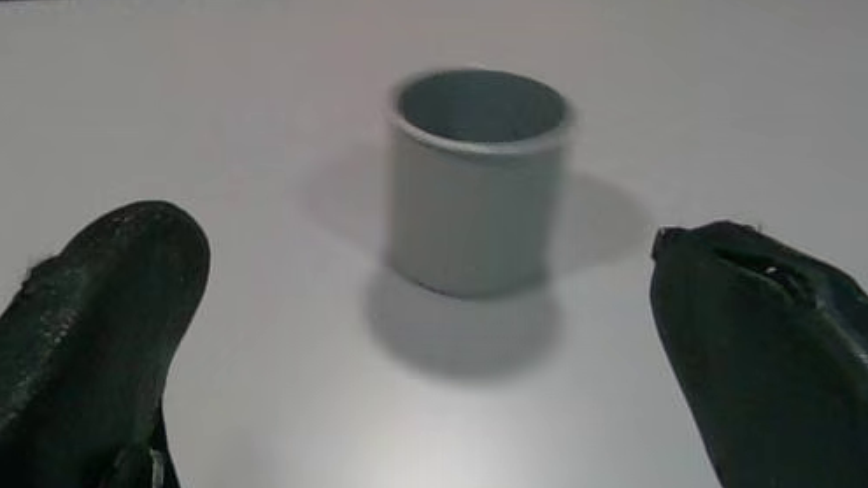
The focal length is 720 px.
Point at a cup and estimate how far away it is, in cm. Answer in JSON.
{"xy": [477, 181], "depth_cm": 27.8}
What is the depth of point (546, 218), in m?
0.309
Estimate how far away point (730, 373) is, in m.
0.081
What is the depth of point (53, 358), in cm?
6.3
